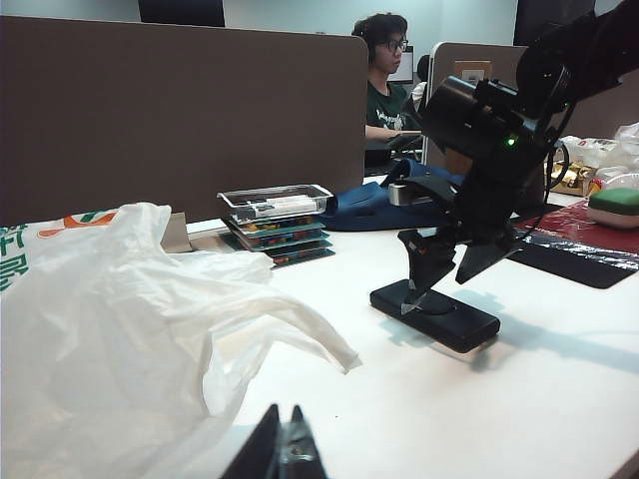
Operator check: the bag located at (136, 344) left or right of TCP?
Left
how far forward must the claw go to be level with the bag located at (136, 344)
124 mm
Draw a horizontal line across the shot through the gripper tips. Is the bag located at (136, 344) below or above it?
Above
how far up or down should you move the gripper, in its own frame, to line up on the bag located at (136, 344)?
Down 91 mm
